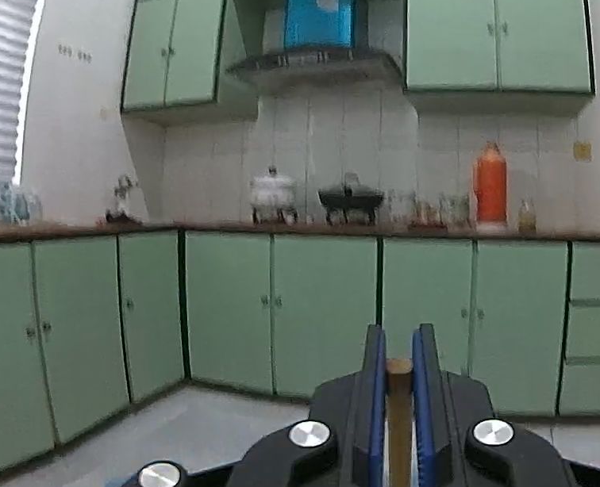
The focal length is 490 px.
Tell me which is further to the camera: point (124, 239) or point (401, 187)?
point (401, 187)

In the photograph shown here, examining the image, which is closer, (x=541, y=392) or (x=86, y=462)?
(x=86, y=462)

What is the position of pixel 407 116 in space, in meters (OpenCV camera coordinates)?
(0.524, -0.629, 2.317)

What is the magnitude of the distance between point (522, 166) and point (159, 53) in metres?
1.933

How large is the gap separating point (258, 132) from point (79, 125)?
38.64 inches

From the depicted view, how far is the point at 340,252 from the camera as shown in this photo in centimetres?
193.5

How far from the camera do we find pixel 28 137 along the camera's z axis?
1.923m

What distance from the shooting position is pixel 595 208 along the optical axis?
1994 mm

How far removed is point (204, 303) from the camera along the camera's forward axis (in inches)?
86.88

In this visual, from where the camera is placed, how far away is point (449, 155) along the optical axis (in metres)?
2.250

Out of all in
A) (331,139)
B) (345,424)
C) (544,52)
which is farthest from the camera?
(331,139)

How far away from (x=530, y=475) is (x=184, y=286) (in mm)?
2259

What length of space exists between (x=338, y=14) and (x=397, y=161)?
0.782m

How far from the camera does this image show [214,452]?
1636 mm

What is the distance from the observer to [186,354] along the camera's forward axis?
227.3cm

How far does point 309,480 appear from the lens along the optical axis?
7.7 cm

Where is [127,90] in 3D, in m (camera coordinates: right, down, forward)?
(-0.969, -0.800, 2.450)

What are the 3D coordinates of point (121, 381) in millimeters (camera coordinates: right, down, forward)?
(-740, 555, 1826)

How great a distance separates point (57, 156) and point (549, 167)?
2352 millimetres

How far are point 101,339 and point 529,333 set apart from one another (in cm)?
161.6

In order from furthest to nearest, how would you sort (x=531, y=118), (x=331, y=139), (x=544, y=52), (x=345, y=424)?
(x=331, y=139) > (x=531, y=118) > (x=544, y=52) > (x=345, y=424)

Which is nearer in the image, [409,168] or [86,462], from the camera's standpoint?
[86,462]

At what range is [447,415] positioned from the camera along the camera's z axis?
8.9 cm
